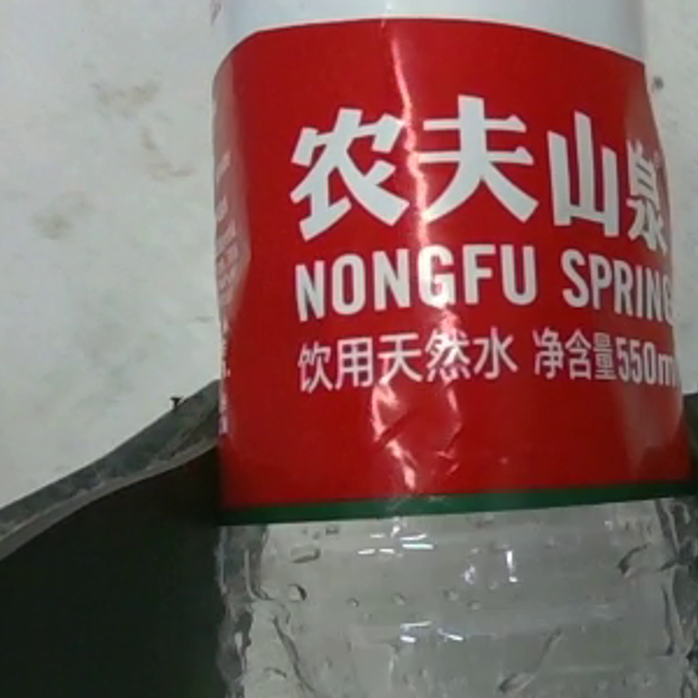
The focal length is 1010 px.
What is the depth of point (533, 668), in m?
0.099
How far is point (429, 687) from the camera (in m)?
0.097
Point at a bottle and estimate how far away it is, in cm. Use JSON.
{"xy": [461, 522], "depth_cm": 9.8}
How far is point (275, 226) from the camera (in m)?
0.107
